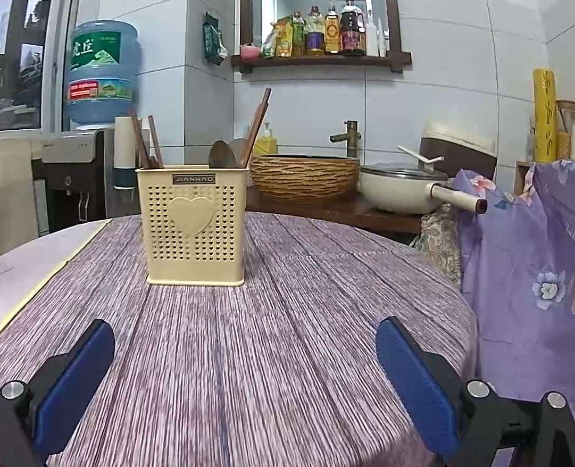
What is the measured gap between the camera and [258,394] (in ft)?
0.75

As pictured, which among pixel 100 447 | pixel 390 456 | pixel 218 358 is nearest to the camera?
pixel 100 447

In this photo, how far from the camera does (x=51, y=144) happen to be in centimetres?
87.5

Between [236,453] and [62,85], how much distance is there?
53.87 inches

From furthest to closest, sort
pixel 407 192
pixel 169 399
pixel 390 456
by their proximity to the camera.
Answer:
1. pixel 407 192
2. pixel 169 399
3. pixel 390 456

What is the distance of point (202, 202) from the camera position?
1.249 feet

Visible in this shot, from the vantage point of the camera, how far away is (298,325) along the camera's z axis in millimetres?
333

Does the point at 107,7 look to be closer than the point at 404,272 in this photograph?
No

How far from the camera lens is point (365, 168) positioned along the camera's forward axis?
913 mm

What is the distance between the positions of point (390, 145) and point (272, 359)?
1159mm

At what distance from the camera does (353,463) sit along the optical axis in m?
0.17

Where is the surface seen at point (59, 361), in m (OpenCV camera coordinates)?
(-0.064, 0.038, 0.073)

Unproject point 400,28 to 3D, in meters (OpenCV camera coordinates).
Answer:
(0.495, -0.827, 1.100)

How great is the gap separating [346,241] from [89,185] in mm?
790

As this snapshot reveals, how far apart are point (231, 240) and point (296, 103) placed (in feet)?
3.48

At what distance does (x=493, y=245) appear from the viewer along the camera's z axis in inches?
28.41

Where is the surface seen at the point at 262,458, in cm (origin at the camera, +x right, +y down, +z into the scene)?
(-1.1, 14.0, 16.9)

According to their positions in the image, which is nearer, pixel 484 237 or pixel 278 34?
pixel 484 237

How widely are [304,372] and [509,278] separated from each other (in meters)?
0.74

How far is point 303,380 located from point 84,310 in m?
0.25

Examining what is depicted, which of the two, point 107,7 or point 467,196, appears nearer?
point 467,196

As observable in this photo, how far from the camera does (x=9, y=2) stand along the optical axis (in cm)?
62.5

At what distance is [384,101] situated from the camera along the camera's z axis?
1.21 m
